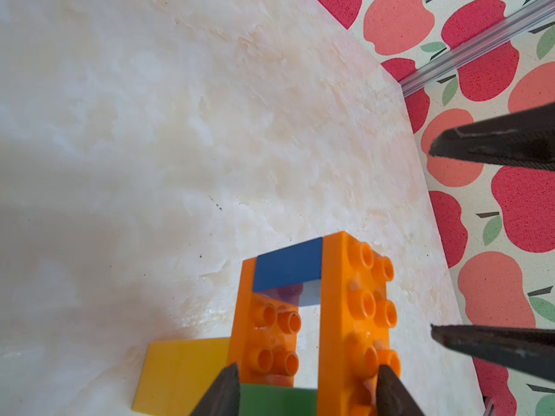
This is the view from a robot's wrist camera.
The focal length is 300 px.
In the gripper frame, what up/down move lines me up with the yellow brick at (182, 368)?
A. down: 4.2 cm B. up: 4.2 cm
A
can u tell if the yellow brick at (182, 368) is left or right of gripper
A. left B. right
A
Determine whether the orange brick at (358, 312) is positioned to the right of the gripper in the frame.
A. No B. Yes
B
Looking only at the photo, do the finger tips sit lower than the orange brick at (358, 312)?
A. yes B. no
A
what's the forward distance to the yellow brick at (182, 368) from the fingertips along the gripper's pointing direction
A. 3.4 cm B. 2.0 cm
A
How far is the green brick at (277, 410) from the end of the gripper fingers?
1.2 cm
